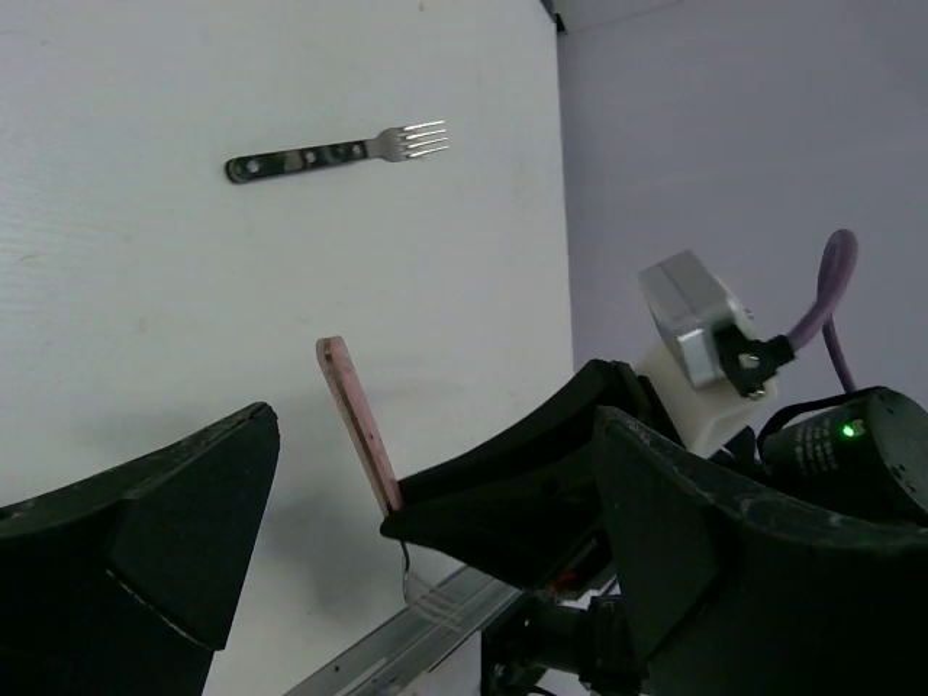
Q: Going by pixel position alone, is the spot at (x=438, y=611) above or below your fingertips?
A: below
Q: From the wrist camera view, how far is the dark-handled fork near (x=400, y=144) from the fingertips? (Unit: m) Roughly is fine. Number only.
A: 0.34
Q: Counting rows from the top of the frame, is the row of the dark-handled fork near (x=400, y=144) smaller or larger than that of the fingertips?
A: smaller
